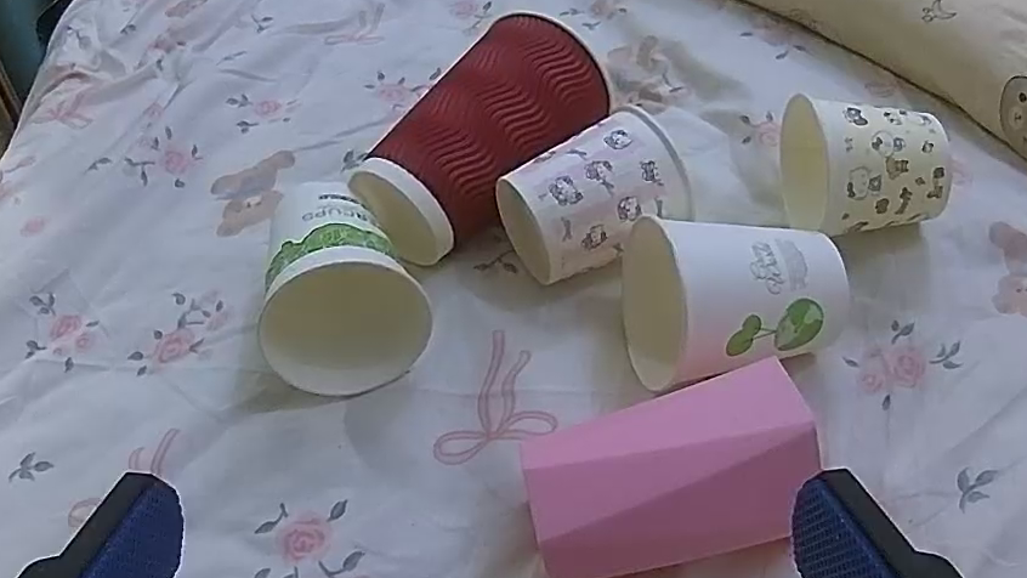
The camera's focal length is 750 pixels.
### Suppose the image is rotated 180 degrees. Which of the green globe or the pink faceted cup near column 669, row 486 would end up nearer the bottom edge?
the green globe

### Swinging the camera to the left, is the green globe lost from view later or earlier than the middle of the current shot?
earlier

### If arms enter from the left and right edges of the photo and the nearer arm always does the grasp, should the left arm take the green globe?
no

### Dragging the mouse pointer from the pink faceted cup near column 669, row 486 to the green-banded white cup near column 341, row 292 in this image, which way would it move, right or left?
left

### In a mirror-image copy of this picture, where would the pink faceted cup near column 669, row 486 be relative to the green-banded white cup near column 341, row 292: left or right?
left

